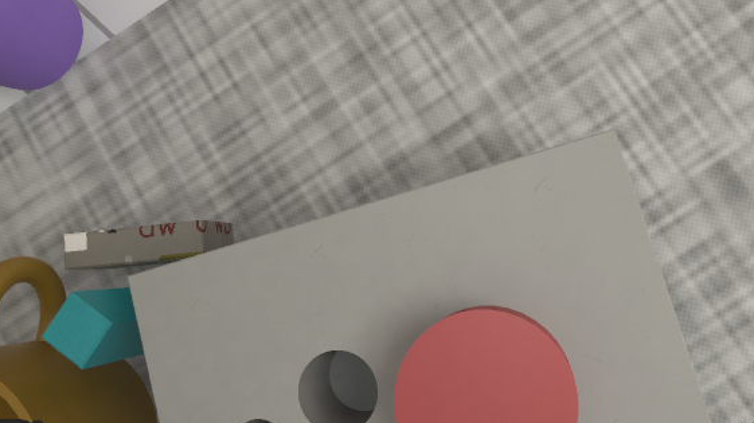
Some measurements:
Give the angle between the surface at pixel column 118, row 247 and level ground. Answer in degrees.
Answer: 0 degrees
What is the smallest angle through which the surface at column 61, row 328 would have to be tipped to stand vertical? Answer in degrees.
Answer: 90 degrees
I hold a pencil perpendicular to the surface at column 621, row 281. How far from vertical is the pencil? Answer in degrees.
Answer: 0 degrees
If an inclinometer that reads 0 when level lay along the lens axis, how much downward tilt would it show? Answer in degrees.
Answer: 77 degrees
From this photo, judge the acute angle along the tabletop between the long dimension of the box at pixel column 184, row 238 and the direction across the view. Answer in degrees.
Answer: 5 degrees
